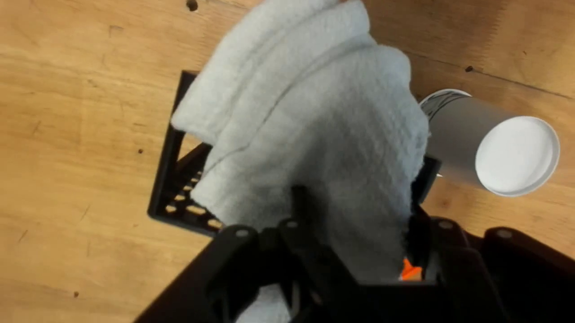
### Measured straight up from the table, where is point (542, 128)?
9.2 centimeters.

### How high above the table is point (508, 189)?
9.0 centimeters.

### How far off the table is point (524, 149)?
9.0 centimeters.

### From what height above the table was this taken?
28.8 centimeters.

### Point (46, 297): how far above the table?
0.0 centimeters.

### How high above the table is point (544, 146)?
9.0 centimeters.

